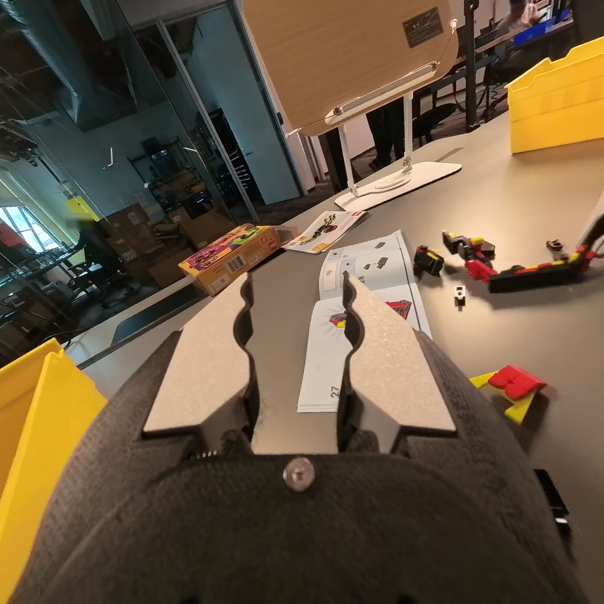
How far are the lego box at (235, 258) and the white stand at (380, 93) from each other? Give it in millimetres. Just the number.
372
Quick one: depth of the spot at (567, 343)? Give it in millimetres. Just the number.
159
I'd like to know the distance between the spot at (61, 36) and the spot at (135, 253). Give it in millimetres. Just the number.
2554
How far from the camera would you say the white stand at (380, 93) is? Give it in millimetres. Just the number.
429
If you measured straight from the spot at (567, 343) to the spot at (213, 23) with a ruler, what would you get? Give it in millimetres. Just the number.
5143
What's the straight distance from the spot at (488, 137) over to the spot at (273, 474)? Give it in millimetres. Just the number.
781
